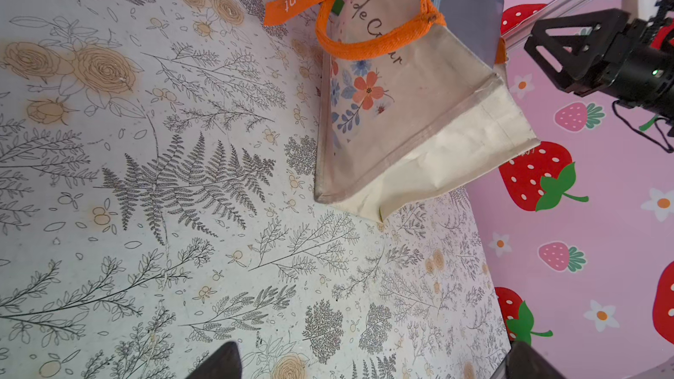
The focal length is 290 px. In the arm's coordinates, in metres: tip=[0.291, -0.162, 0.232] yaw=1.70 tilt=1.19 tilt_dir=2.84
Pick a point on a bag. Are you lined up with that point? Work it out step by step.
Bag: at (423, 107)
Where the gripper would land if lowered vertically: (175, 363)
Error right in the picture ≈ 0.112 m
Error up in the picture ≈ 0.214 m
Picture right, in the arm's axes = (cos(yaw), sin(yaw)) = (cos(1.70), sin(1.70)) = (-0.129, 0.992)
Picture up, in the arm's axes = (-sin(yaw), cos(yaw)) = (-0.992, -0.129)
Move = error right × picture right + error up × picture up = 0.112 × (-0.129, 0.992) + 0.214 × (-0.992, -0.129) = (-0.227, 0.083) m
Goal = tip + move = (0.291, -0.162) + (-0.227, 0.083) = (0.064, -0.079) m
Length of the move = √((-0.227)² + 0.083²) = 0.242 m
Lined up (within 0.02 m)? 0.242 ≥ 0.02, so no
